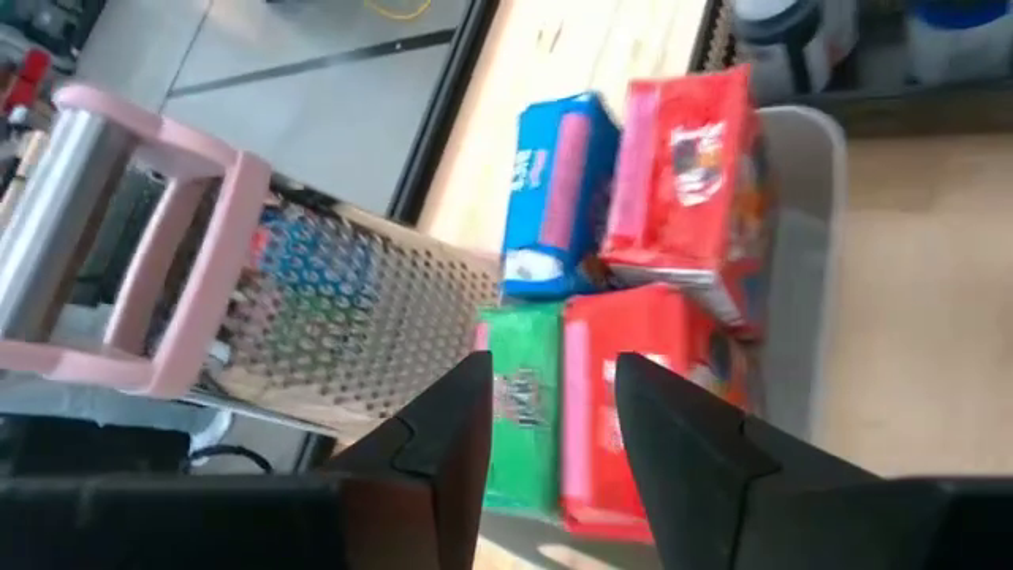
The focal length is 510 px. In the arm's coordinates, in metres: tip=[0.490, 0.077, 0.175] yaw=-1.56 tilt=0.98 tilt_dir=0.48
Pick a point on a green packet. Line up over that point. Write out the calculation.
Green packet: pixel (523, 388)
Going straight down, the gripper lands at: (741, 475)
Offset right in the image: about -0.039 m
Offset up in the image: about 0.016 m
Image right, in the arm's axes = (cos(yaw), sin(yaw)) = (cos(-1.56), sin(-1.56)) = (0.011, -1.000)
Image up, in the arm's axes = (-sin(yaw), cos(yaw)) = (1.000, 0.011)
Move = offset right * image right + offset up * image up = -0.039 * (0.011, -1.000) + 0.016 * (1.000, 0.011) = (0.016, 0.039) m
New position = tip + move = (0.490, 0.077) + (0.016, 0.039) = (0.506, 0.116) m
Length of the move = sqrt(0.016^2 + 0.039^2) = 0.042 m
Lined up already (within 0.02 m)? 0.042 >= 0.02, so no
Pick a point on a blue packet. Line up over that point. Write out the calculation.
Blue packet: pixel (554, 200)
Going straight down, the gripper lands at: (741, 475)
Offset right in the image: about -0.019 m
Offset up in the image: about 0.081 m
Image right, in the arm's axes = (cos(yaw), sin(yaw)) = (cos(-1.56), sin(-1.56)) = (0.011, -1.000)
Image up, in the arm's axes = (-sin(yaw), cos(yaw)) = (1.000, 0.011)
Move = offset right * image right + offset up * image up = -0.019 * (0.011, -1.000) + 0.081 * (1.000, 0.011) = (0.081, 0.020) m
New position = tip + move = (0.490, 0.077) + (0.081, 0.020) = (0.571, 0.097) m
Length of the move = sqrt(0.081^2 + 0.020^2) = 0.083 m
Lined up already (within 0.02 m)? 0.083 >= 0.02, so no
